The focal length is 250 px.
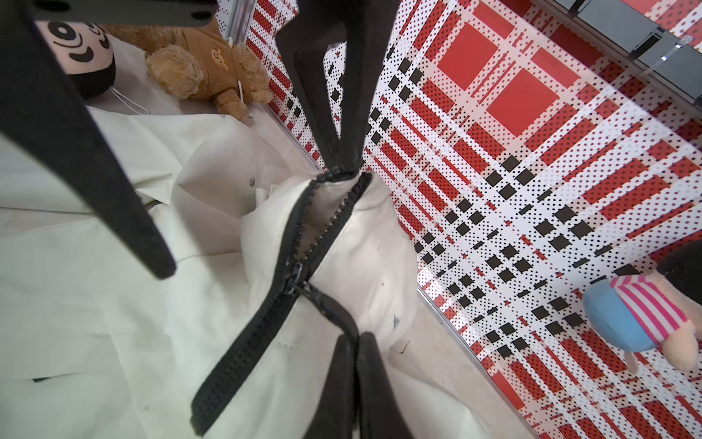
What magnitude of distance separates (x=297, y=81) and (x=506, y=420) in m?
0.63

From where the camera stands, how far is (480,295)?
0.49 meters

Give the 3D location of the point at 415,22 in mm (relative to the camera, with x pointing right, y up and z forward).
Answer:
(116, 328, 446)

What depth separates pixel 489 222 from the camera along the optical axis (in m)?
0.46

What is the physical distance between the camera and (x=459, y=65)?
1.397ft

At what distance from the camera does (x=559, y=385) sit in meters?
0.44

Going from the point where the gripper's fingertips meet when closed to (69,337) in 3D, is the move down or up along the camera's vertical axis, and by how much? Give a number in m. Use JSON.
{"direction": "down", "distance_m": 0.043}

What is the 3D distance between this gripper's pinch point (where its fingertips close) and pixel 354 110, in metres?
0.10

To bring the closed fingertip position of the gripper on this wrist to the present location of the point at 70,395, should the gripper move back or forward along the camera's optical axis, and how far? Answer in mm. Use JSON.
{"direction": "forward", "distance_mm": 91}

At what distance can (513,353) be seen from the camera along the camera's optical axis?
473 millimetres

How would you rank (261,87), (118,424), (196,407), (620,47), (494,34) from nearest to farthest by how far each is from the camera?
(196,407) → (118,424) → (620,47) → (494,34) → (261,87)

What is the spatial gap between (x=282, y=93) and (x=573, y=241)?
2.256 ft

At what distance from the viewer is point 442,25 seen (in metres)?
0.42

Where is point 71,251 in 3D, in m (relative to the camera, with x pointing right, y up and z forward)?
(-0.276, -0.032, 0.242)

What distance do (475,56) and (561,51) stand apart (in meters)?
0.12

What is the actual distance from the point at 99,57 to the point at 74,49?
2.9 centimetres

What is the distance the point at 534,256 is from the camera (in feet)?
1.40

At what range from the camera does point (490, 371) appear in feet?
1.64

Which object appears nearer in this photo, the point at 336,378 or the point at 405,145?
the point at 336,378

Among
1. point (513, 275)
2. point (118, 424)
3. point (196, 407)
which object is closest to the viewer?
point (196, 407)

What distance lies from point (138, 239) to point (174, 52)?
0.42 meters

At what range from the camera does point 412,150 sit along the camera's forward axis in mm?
505

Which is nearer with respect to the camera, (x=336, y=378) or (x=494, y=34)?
(x=336, y=378)

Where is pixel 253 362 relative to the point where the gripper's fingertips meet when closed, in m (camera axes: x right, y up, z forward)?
(-0.041, -0.005, 0.006)

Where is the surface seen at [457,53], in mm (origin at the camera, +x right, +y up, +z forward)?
(181, 261, 422)

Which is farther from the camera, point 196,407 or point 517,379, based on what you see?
point 517,379

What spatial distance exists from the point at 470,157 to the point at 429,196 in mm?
102
